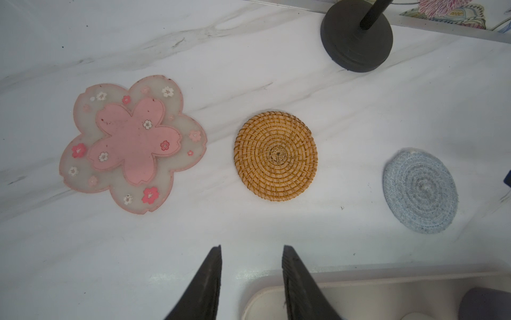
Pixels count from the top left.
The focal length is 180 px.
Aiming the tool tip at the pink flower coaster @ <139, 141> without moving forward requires 13.0 centimeters to the left and 0.7 centimeters up.
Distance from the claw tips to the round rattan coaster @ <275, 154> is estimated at 14.5 centimeters.
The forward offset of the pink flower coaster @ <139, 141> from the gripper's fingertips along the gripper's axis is 13.4 centimeters.
